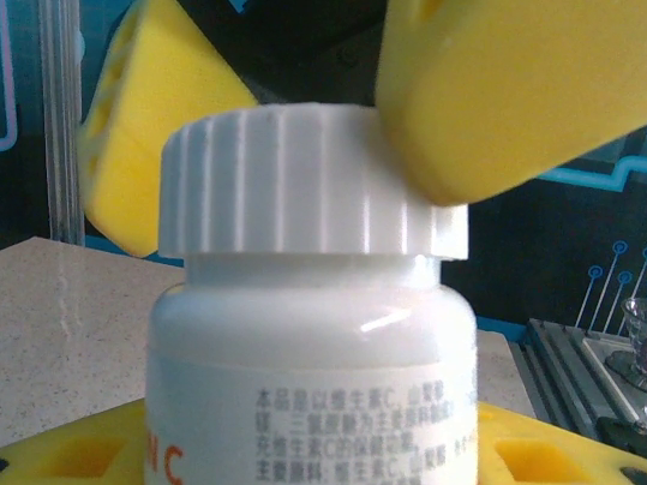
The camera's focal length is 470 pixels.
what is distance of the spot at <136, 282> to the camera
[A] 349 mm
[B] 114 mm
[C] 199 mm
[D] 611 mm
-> D
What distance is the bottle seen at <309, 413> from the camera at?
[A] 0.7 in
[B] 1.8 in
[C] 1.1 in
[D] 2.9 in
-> B
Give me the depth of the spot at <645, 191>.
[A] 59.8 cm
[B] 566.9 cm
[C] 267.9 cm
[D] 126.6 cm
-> A
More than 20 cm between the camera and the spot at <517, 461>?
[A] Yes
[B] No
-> B
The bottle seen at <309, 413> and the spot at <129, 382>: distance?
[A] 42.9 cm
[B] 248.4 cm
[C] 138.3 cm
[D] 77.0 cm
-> A
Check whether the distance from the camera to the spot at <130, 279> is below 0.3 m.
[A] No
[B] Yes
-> A
